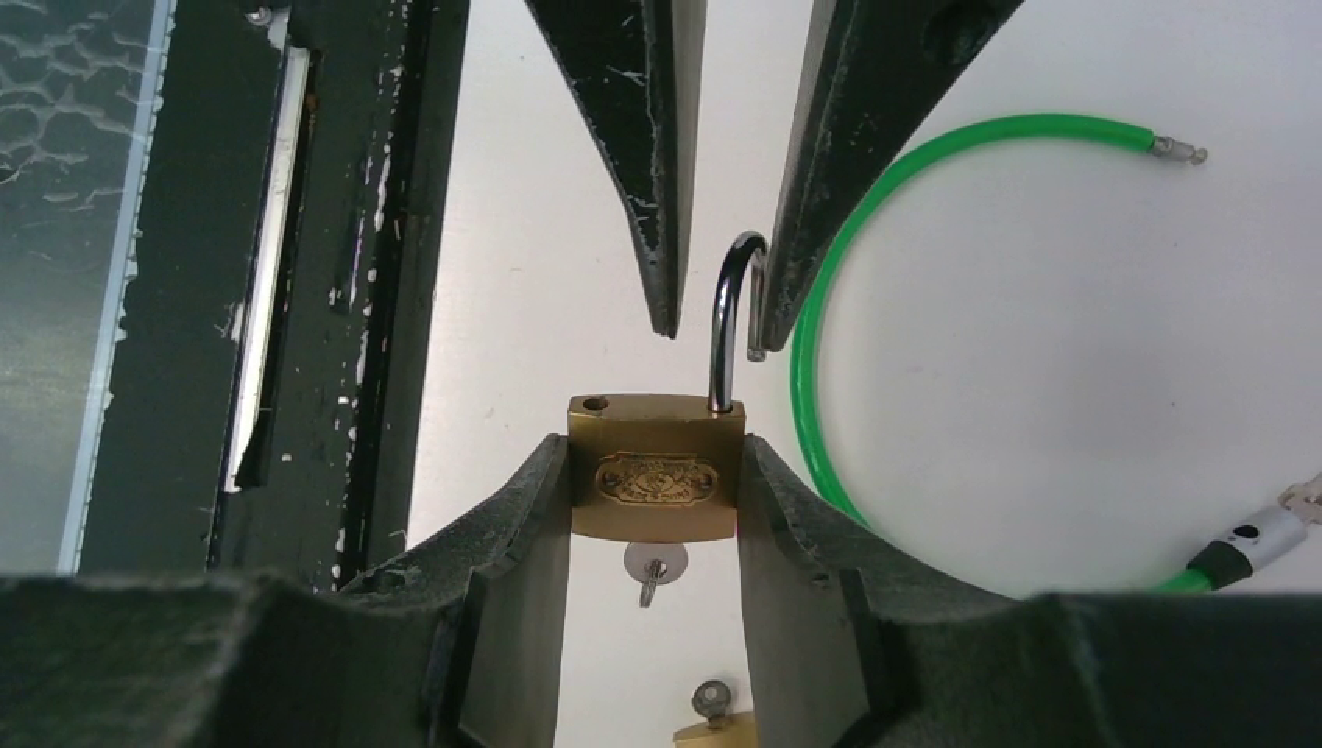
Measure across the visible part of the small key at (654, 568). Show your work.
Actual span: about 1.4 cm
Edge pixels: (632, 577), (686, 557)
Span in pixels = sqrt((686 - 632)^2 + (577 - 557)^2) = 58 px
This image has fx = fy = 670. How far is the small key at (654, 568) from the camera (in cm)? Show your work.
Depth = focal length * actual span / span in pixels = 670 * 1.4 / 58 = 16.2 cm
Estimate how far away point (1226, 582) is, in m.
0.34
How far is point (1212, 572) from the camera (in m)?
0.34
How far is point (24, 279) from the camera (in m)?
0.33
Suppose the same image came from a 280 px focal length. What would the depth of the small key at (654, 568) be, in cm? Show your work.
Depth = focal length * actual span / span in pixels = 280 * 1.4 / 58 = 6.8 cm
